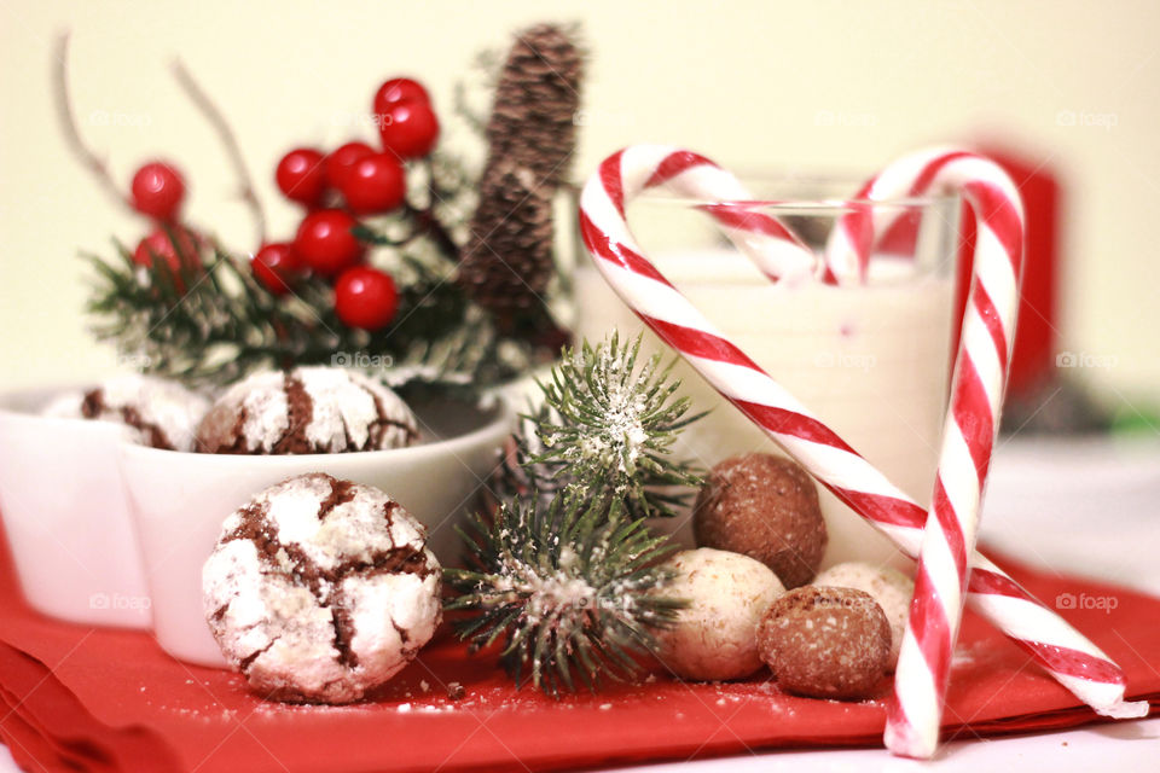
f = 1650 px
Question: How far back from the lens is the snow dusted pine sprig at (579, 526)?
Answer: Maybe 347 millimetres.

Question: Tell me how far it is between the glass of milk at (810, 335) and the white bowl at (233, 480).
Answer: 137 millimetres or so.

Question: i need the depth for the red and white striped candy cane at (956, 439)
Answer: 360 millimetres from the camera.

Question: distance camera the white bowl at (233, 480)
Answer: 361 millimetres or so.

Question: In terms of depth, which comes first from the camera: pixel (700, 99) or pixel (1001, 303)?
Answer: Pixel (1001, 303) is nearer the lens.

Question: How far off is the glass of milk from whoever took this picture?
Answer: The glass of milk sits about 390 millimetres away.

